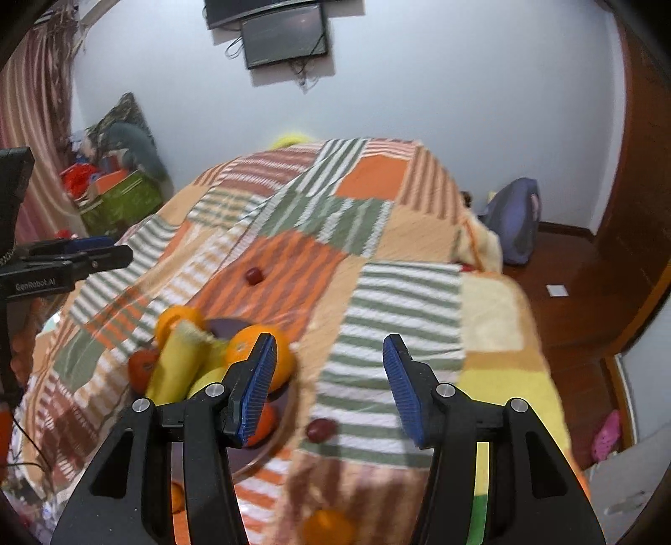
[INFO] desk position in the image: Not found.
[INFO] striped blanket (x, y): x=402, y=293
